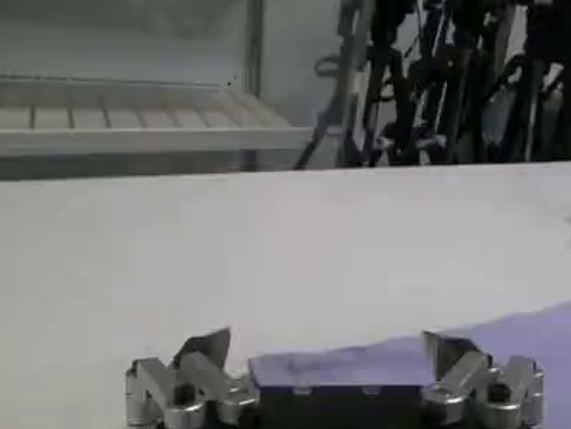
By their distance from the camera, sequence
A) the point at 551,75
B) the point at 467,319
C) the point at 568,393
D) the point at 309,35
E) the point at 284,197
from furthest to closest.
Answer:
the point at 551,75 > the point at 309,35 > the point at 284,197 > the point at 467,319 > the point at 568,393

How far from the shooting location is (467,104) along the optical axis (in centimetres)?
136.7

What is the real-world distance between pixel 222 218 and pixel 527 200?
345 mm

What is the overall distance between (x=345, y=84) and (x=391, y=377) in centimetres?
67.8

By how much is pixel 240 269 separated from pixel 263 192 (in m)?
0.141

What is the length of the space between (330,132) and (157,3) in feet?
1.697

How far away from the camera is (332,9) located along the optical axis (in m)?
0.896

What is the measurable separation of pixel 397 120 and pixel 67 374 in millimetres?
949

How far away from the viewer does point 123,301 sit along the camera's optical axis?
10.97 inches

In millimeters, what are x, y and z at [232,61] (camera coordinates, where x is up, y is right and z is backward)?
(373, -128, -1175)

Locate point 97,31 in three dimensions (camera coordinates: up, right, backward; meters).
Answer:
(0.392, -0.403, -1.036)

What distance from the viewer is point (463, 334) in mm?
283

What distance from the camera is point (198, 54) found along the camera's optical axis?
3.749 ft

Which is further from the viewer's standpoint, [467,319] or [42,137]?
[42,137]

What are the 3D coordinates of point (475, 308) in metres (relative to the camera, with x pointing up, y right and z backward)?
(-0.062, 0.126, -0.311)

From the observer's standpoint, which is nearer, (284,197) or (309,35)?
(284,197)

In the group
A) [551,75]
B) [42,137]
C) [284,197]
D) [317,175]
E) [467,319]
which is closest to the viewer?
[467,319]

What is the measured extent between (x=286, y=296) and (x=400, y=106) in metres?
0.828

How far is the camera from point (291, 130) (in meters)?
0.895

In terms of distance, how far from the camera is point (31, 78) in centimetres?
99.2

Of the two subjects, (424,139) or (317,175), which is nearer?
(317,175)

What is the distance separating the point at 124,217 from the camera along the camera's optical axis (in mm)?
376

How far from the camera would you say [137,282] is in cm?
29.7
